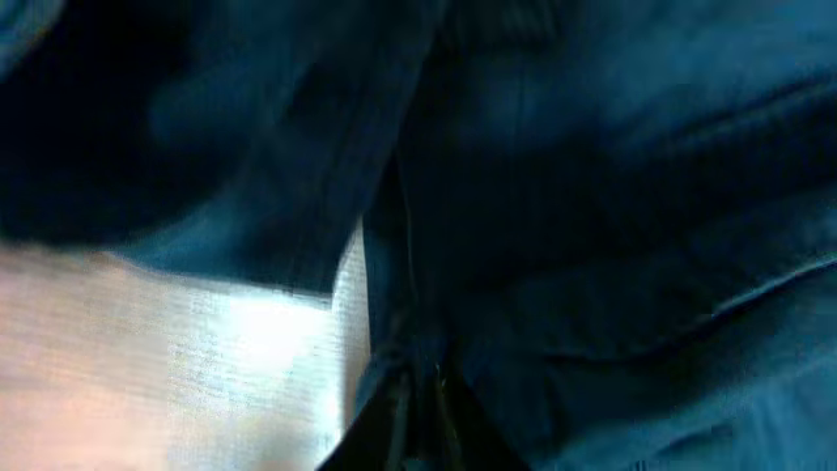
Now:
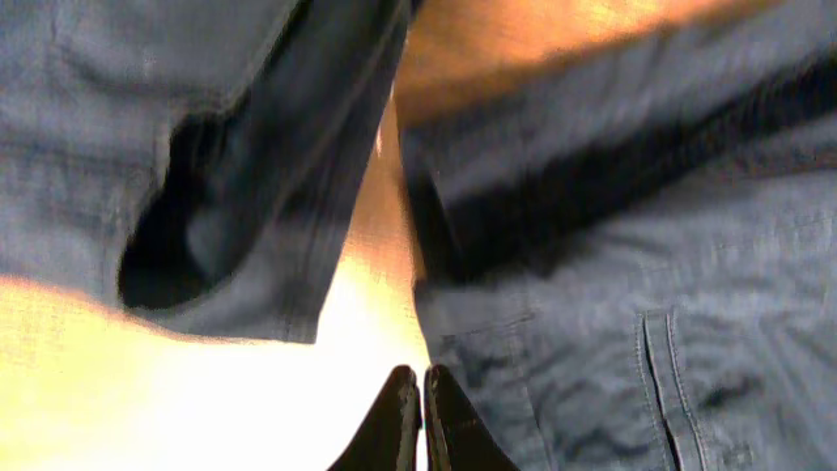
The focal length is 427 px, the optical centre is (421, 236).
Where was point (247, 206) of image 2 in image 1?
[245, 77]
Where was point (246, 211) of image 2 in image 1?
[242, 86]
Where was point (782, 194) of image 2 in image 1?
out of view
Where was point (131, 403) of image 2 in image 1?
[105, 336]
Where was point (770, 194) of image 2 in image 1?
out of view
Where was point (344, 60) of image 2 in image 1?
out of view
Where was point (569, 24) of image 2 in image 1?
out of view
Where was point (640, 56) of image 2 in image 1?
out of view
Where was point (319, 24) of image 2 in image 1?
out of view
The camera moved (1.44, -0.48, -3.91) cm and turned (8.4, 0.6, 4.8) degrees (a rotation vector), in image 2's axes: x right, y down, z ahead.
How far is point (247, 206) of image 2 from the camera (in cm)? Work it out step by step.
Same point in image 1: (245, 77)
Lens distortion: small
With the camera's turn undone = (245, 77) rotated by (-8.4, -0.6, -4.8) degrees = (237, 159)
Parallax in y = 159 - 206 = -47 px
Pixels from centre = 159 - 236 = -77 px
Depth = (focal length × move down - pixels from centre × move ahead) / parallax = (427 × (-0.48) - (-77) × (-3.91)) / (-47) = (-204.96 - 301.07) / (-47) = -506.03 / (-47) = 10.8 cm
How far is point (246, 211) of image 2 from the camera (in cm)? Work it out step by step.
Same point in image 1: (242, 86)
Lens distortion: small
With the camera's turn undone = (242, 86) rotated by (-8.4, -0.6, -4.8) degrees = (234, 168)
Parallax in y = 168 - 211 = -43 px
Pixels from centre = 168 - 236 = -68 px
Depth = (focal length × move down - pixels from centre × move ahead) / parallax = (427 × (-0.48) - (-68) × (-3.91)) / (-43) = (-204.96 - 265.88) / (-43) = -470.84 / (-43) = 10.9 cm
